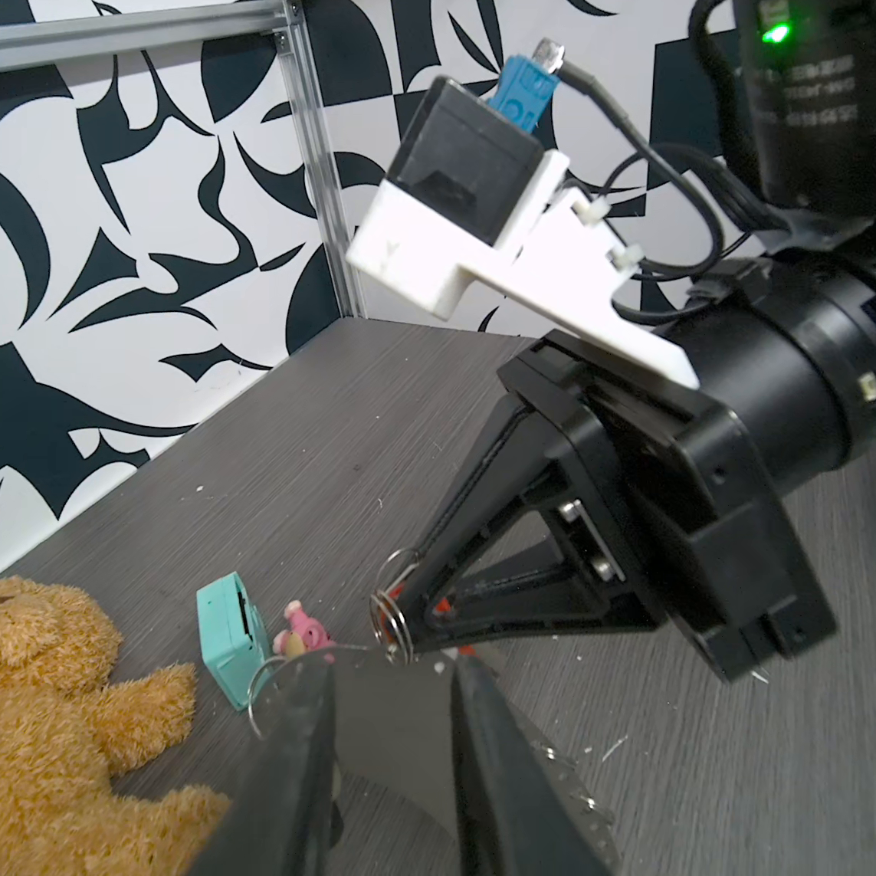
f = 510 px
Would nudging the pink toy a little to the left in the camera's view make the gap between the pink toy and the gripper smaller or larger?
Larger

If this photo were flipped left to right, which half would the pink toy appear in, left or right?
Right

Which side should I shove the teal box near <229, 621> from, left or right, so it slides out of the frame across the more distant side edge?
Left

